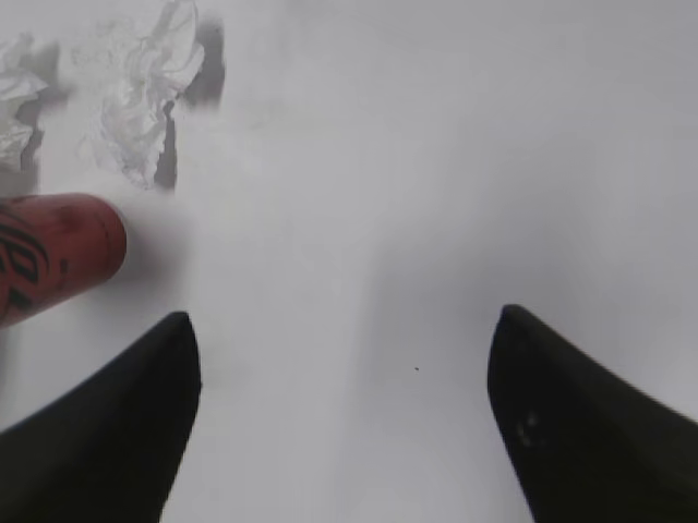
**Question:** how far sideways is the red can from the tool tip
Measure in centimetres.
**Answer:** Left: 12.4 centimetres

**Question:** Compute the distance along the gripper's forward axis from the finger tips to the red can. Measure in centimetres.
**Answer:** 12.2 centimetres

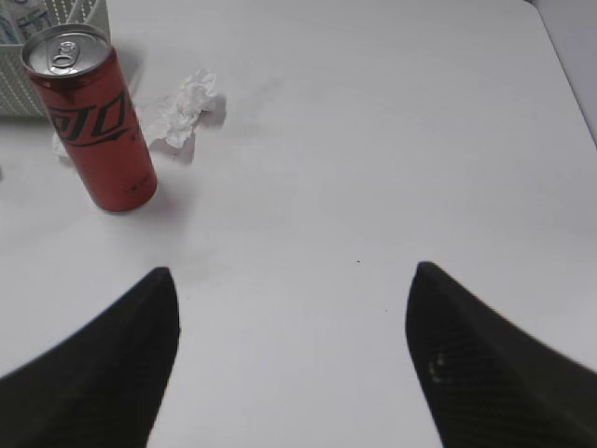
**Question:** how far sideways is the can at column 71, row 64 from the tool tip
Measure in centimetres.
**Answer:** Left: 13.1 centimetres

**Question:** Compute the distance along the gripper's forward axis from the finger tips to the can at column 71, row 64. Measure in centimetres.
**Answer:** 19.1 centimetres

